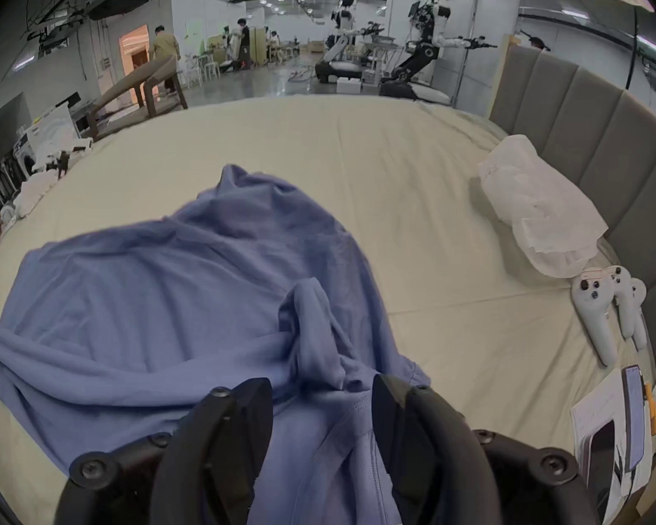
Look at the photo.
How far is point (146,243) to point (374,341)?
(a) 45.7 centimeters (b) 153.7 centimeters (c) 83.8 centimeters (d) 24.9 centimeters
d

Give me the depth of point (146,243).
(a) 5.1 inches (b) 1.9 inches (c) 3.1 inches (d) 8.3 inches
d

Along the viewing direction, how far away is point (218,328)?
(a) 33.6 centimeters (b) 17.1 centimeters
b

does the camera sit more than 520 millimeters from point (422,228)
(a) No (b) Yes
a

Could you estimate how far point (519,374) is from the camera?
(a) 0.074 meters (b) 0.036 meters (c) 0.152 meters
c

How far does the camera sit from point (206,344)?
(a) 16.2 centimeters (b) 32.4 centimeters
a

